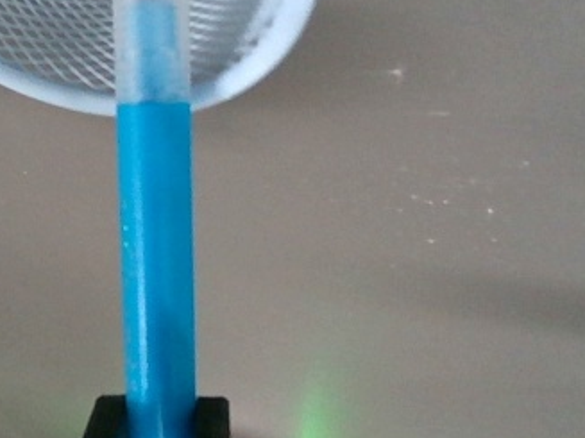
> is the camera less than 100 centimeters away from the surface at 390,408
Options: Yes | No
Yes
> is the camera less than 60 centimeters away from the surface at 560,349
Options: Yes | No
Yes
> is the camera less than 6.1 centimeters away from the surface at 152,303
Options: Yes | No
No
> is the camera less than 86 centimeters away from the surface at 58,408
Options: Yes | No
Yes
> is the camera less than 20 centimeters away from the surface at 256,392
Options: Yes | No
No
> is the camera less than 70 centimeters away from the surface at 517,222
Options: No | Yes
Yes
